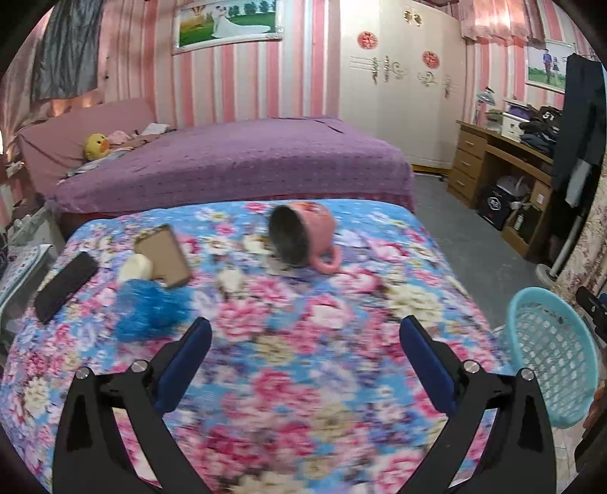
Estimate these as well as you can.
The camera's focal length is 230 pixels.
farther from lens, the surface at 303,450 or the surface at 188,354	surface at 303,450
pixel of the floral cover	342,380
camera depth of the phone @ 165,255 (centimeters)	30.7
